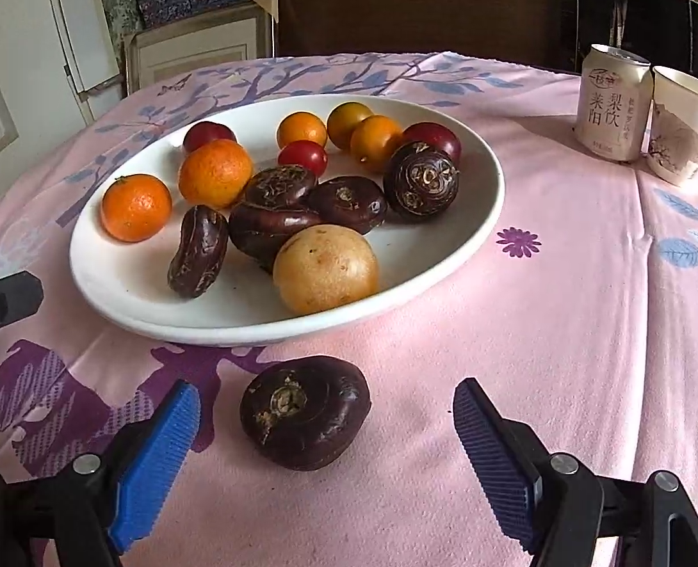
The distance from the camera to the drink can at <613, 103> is 232mm.
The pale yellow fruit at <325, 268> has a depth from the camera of 146mm.
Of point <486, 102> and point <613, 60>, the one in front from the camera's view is point <613, 60>.
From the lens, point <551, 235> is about 205mm away.
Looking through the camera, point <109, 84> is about 1174mm away.
